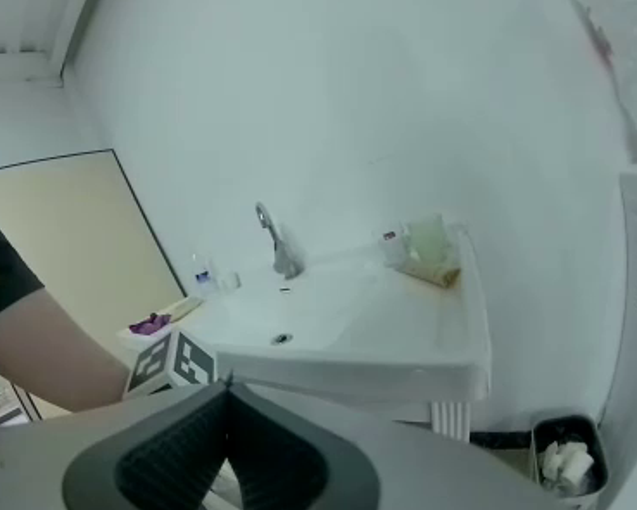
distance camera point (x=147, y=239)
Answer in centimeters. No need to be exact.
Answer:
124
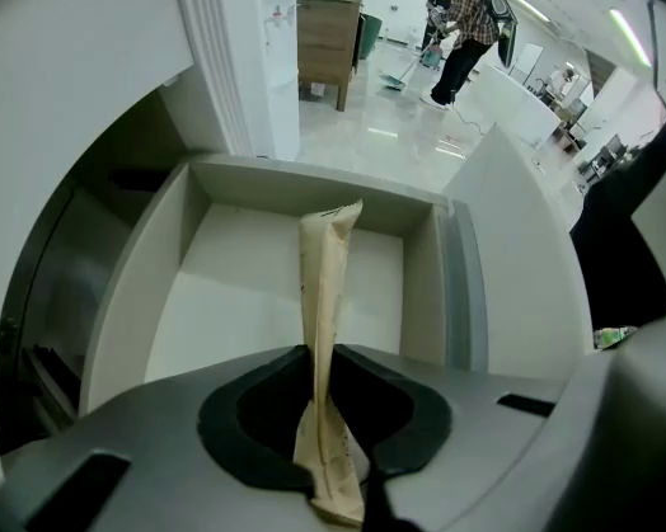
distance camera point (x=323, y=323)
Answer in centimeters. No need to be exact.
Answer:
10
